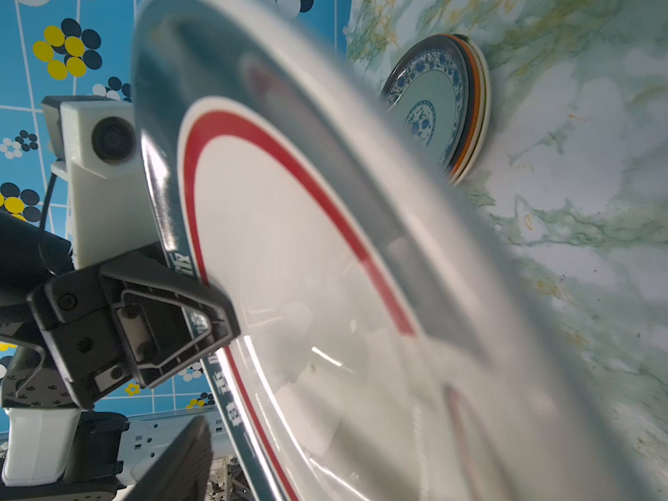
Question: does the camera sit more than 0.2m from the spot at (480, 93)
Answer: yep

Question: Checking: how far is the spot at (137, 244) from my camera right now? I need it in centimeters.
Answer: Its depth is about 17.0cm.

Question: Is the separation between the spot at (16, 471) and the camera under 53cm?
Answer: yep

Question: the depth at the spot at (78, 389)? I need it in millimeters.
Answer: 152mm, roughly.

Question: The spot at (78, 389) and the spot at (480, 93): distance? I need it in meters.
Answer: Close to 0.331m.

